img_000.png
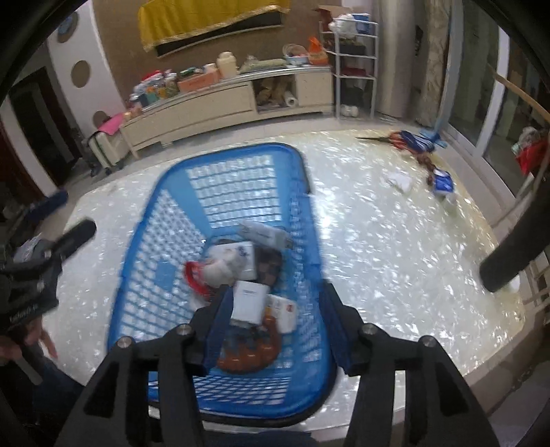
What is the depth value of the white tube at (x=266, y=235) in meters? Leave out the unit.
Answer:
0.294
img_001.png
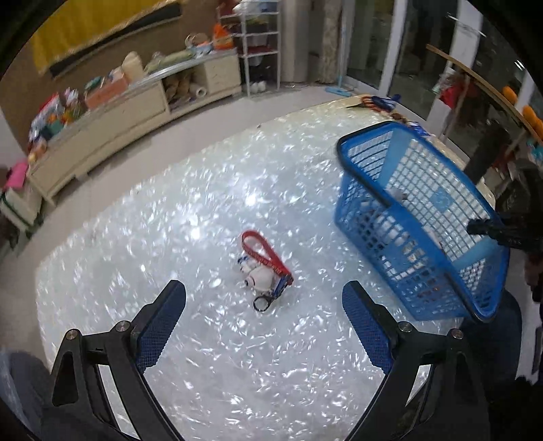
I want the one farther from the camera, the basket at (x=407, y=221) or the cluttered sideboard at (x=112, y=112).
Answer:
cluttered sideboard
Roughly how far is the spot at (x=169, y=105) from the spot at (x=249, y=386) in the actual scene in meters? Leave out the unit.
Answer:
1.714
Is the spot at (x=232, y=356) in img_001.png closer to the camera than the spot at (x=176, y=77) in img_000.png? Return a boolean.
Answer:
True
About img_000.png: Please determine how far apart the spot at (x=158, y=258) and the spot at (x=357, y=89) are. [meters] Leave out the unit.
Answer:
1.985
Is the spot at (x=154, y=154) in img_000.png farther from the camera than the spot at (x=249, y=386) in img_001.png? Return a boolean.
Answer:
True
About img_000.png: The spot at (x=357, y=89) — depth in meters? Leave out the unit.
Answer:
1.442
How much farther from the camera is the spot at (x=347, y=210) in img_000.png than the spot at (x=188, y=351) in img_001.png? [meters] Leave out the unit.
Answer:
0.125
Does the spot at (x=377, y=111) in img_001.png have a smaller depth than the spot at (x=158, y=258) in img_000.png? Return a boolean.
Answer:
False
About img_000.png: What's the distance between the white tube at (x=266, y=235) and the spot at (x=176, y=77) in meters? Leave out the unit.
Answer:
1.671
